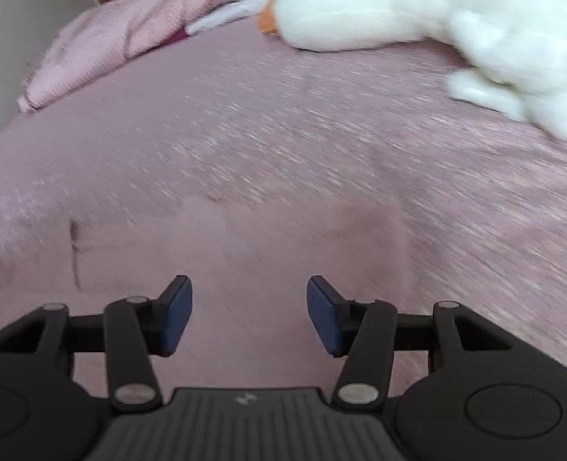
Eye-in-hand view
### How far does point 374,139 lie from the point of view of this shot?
I'd estimate 0.330 m.

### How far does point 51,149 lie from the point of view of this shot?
I'd estimate 0.620 m.

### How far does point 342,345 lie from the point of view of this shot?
I'd estimate 0.095 m.

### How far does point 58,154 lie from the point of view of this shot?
I'd estimate 0.582 m.

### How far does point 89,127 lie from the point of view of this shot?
I'd estimate 0.630 m.

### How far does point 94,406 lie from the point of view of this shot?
I'd estimate 0.051 m.

